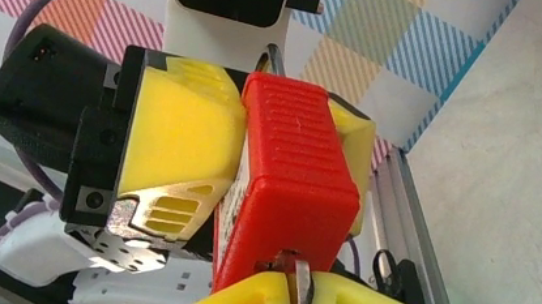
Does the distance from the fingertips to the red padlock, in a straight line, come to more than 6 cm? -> No.
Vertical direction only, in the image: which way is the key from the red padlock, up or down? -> Down.
